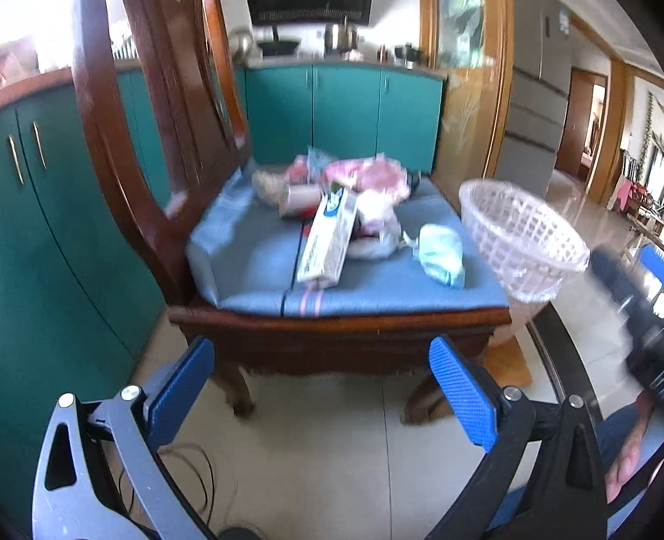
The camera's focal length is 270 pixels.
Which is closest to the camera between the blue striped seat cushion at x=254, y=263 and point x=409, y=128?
blue striped seat cushion at x=254, y=263
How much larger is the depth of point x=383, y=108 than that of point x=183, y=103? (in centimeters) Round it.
115
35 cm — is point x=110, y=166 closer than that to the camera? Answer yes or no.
yes
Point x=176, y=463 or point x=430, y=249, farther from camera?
point x=176, y=463
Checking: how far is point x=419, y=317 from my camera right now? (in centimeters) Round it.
27
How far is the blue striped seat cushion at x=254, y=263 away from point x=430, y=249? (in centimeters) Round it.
22
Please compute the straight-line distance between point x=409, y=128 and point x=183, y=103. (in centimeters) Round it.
158
